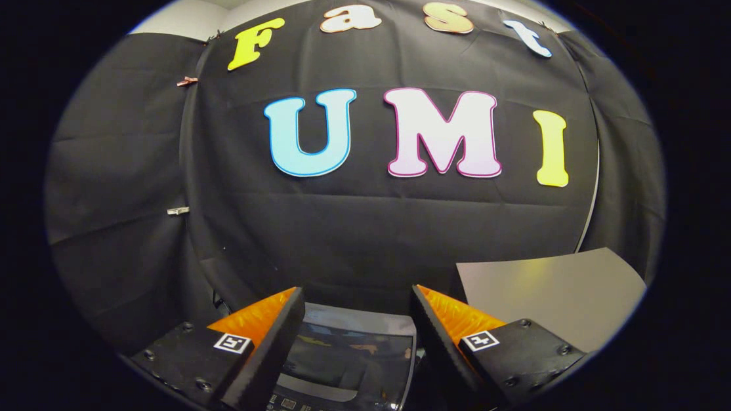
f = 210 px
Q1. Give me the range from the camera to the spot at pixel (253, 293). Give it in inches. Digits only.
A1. 33.7

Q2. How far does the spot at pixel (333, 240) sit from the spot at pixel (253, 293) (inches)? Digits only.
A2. 22.5

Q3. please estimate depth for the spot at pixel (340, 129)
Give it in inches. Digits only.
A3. 25.3

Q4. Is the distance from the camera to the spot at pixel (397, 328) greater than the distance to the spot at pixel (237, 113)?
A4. no

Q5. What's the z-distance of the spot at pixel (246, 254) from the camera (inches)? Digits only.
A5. 31.5

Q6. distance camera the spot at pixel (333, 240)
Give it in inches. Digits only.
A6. 28.3

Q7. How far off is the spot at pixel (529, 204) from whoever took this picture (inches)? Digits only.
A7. 23.1

